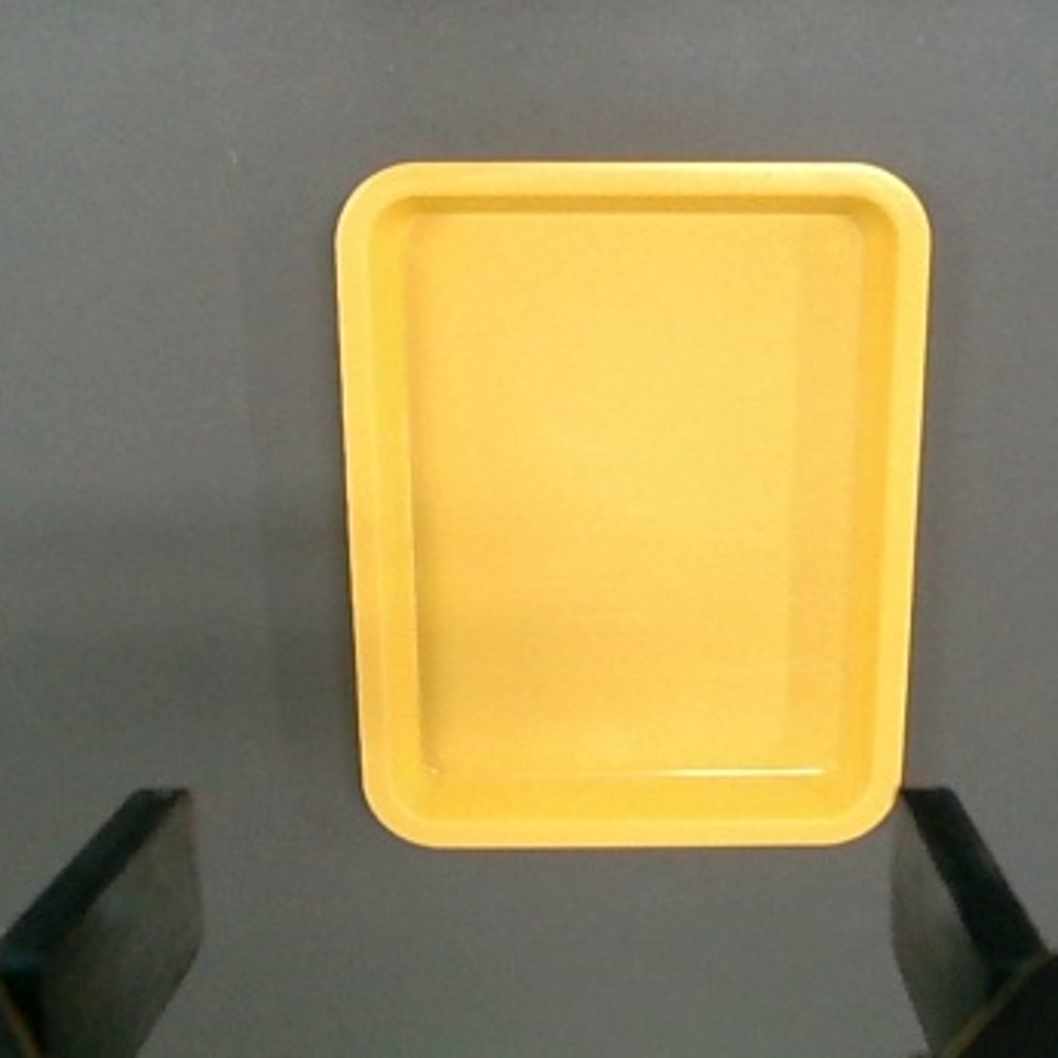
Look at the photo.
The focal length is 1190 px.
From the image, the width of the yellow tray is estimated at 26 cm.
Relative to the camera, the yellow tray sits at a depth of 57 cm.
